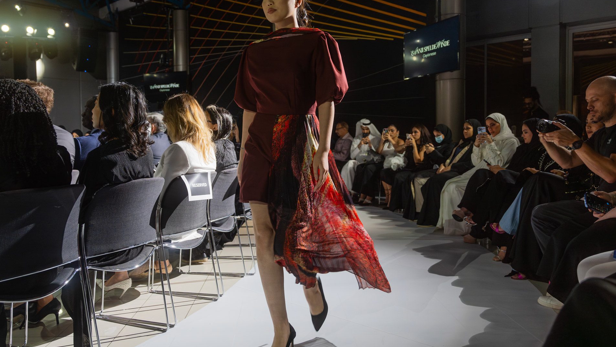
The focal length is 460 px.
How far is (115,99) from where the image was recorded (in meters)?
2.23

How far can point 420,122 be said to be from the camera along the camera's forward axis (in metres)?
6.99

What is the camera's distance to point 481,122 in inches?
276

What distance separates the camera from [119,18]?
465 inches

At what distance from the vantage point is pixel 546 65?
242 inches

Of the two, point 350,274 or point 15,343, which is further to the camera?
point 350,274

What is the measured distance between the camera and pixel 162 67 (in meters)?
10.7

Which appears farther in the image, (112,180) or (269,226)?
(112,180)

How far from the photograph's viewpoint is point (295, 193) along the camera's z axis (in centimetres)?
166

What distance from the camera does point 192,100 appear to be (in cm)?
282

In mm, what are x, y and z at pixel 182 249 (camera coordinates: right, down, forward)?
(-924, 563, 3366)

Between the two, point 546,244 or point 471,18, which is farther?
point 471,18

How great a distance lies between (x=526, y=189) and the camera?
9.36ft

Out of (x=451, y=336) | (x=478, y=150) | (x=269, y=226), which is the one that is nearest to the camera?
(x=269, y=226)

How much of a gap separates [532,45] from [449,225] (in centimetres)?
344

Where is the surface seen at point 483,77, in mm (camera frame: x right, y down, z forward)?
(2576, -1407, 6867)

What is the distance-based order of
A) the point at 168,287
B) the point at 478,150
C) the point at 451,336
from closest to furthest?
1. the point at 451,336
2. the point at 168,287
3. the point at 478,150

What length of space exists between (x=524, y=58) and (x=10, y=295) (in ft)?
21.8

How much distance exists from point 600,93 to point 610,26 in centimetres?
453

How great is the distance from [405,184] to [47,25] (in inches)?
365

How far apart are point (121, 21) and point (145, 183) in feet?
37.4

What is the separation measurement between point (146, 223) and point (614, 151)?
6.88 ft

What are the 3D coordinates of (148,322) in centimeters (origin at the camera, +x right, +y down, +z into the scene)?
(-76, 71, 217)
